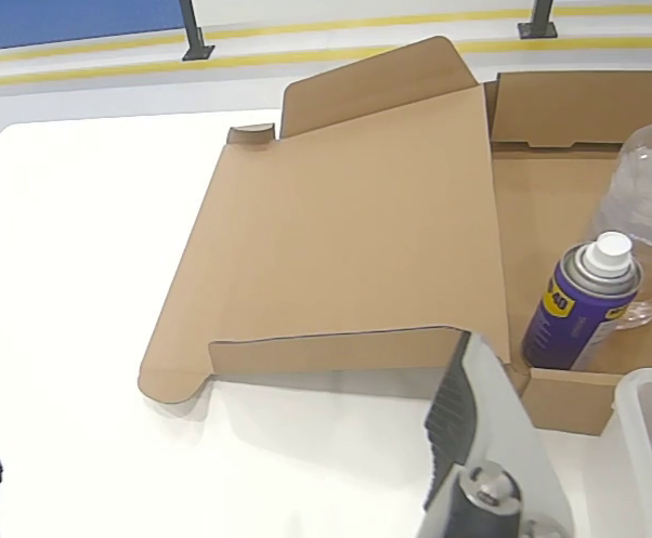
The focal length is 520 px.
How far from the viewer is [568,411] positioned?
35.2 centimetres

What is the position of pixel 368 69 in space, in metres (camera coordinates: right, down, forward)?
(0.040, -0.195, 0.544)

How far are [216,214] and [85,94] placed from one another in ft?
7.42

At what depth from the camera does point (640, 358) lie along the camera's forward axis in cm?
41.1

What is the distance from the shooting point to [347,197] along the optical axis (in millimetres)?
485

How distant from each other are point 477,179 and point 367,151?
0.11 meters

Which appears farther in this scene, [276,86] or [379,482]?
[276,86]

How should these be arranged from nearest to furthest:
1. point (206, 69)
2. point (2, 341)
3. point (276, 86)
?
1. point (2, 341)
2. point (276, 86)
3. point (206, 69)

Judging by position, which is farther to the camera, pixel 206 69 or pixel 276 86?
pixel 206 69

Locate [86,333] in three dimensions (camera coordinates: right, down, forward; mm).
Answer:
(-213, 58, 435)

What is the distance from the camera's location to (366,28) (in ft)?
8.20

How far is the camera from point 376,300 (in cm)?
39.6

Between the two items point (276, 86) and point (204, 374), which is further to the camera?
point (276, 86)

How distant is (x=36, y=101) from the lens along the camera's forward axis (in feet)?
7.80

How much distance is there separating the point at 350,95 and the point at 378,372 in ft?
0.97

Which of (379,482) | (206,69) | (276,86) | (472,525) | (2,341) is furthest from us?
(206,69)

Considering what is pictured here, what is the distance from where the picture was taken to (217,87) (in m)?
2.30

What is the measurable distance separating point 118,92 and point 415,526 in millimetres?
2471

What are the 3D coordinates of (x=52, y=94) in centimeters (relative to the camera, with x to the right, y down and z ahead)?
(-133.4, -88.6, 239.4)

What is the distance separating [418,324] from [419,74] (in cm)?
27.7

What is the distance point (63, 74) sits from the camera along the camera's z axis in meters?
2.54

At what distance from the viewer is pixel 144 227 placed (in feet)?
1.72

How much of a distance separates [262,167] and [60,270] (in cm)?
23.9
